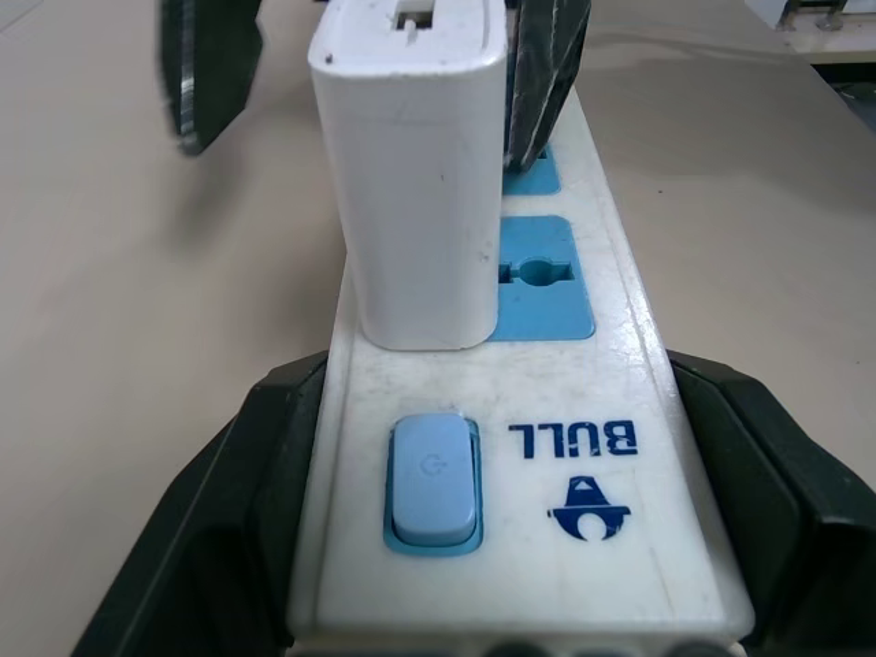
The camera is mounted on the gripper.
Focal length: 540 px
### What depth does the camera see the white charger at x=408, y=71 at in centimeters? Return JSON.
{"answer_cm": 5.9}

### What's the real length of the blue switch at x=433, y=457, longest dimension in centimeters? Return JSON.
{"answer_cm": 1.8}

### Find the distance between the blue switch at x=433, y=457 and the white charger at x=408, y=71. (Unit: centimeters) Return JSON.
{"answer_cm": 4.8}

